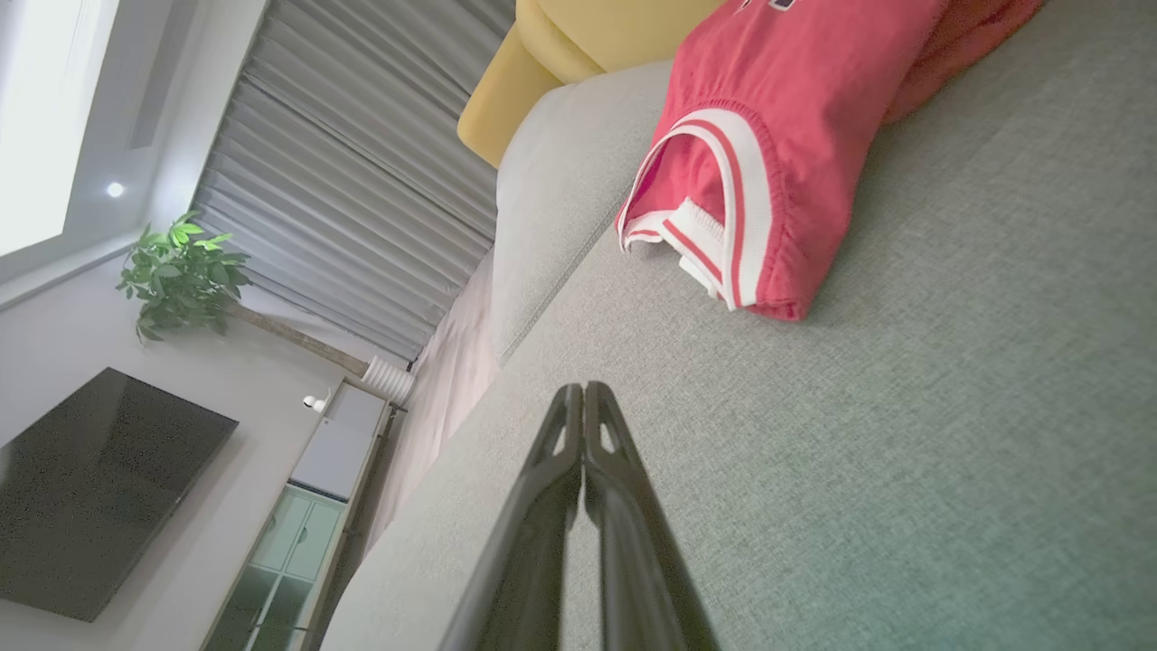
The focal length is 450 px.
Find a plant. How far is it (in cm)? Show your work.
Position in the image: (181, 272)
Edges: (176, 219), (188, 329)
Size in pixels = √((188 - 176)² + (329 - 219)²) = 111 px
Physical size ≈ 71.8 cm
Distance from the camera = focal length · physical size / size in pixels = 450 · 71.8 / 111 = 291.1 cm
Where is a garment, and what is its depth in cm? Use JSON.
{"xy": [768, 154], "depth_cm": 18.2}
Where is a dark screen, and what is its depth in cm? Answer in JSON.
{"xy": [89, 489], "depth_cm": 190.2}
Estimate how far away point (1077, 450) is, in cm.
10.4
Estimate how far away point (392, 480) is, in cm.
248.4
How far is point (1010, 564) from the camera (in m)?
0.105
